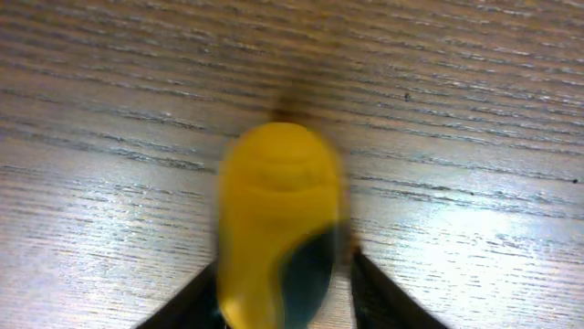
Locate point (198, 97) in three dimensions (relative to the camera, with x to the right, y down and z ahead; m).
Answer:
(-0.024, -0.017, 0.074)

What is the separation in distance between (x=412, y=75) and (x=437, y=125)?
1.5 cm

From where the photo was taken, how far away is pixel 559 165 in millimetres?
81

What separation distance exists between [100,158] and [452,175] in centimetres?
9.7

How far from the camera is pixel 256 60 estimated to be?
7.0 cm

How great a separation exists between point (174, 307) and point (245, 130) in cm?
4.4

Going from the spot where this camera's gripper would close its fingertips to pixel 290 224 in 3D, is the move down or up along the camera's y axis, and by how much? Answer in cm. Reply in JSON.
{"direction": "up", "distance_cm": 2.0}

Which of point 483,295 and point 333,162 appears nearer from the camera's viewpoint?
point 333,162

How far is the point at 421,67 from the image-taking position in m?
0.070

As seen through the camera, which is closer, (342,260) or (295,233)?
(295,233)

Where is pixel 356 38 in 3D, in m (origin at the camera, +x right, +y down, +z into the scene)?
(0.015, -0.029, 0.068)

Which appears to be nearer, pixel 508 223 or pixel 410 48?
pixel 410 48

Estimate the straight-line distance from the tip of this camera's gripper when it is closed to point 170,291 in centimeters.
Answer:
4.4

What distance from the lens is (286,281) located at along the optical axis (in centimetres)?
7.2

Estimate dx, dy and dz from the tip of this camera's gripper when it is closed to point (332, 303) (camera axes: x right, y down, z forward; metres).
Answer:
(0.015, 0.015, 0.009)

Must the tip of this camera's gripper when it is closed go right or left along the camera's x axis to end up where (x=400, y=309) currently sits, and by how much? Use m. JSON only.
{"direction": "right", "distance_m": 0.023}

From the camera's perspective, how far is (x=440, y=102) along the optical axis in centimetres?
7.4

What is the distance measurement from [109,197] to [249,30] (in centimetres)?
6.3

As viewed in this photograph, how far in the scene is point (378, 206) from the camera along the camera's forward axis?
8.7 cm

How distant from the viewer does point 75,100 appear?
7.4 centimetres

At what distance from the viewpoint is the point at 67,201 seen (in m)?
0.087

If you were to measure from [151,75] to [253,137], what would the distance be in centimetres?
2.9

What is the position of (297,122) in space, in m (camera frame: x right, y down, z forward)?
(0.001, -0.011, 0.076)

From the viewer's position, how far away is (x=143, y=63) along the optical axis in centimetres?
7.0

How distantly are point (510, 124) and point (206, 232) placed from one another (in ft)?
0.296
